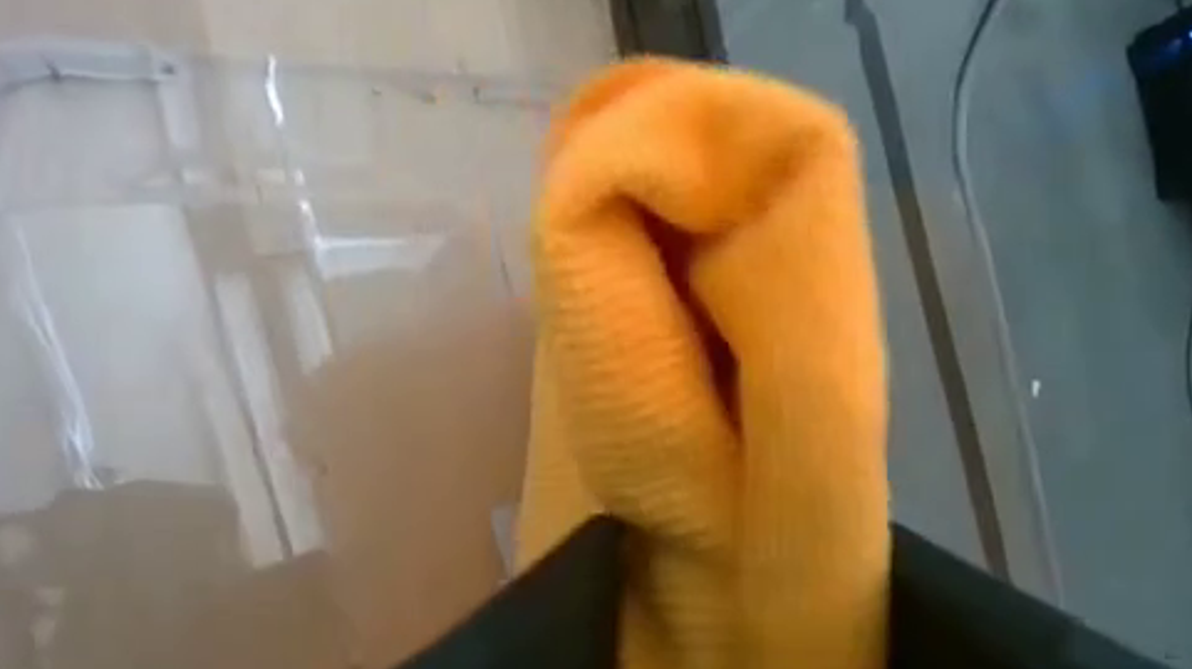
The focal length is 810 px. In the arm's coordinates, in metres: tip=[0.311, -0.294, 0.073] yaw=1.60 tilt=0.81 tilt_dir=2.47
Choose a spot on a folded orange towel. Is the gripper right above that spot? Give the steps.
Folded orange towel: at (709, 358)
Where the gripper would land: (484, 587)
Gap right in the image ≈ -0.018 m (measured in the arm's xy plane; from this camera angle, the point appears right of the landing spot)
Gap up in the image ≈ 0.021 m
Image right, in the arm's axes = (cos(yaw), sin(yaw)) = (cos(1.60), sin(1.60)) = (-0.029, 1.000)
Image up, in the arm's axes = (-sin(yaw), cos(yaw)) = (-1.000, -0.029)
Move = gap right × image right + gap up × image up = -0.018 × (-0.029, 1.000) + 0.021 × (-1.000, -0.029) = (-0.020, -0.019) m
Target = tip + move = (0.311, -0.294) + (-0.020, -0.019) = (0.291, -0.313) m
Distance to move = √((-0.020)² + (-0.019)²) = 0.028 m
Lined up (within 0.02 m)? 0.028 ≥ 0.02, so no
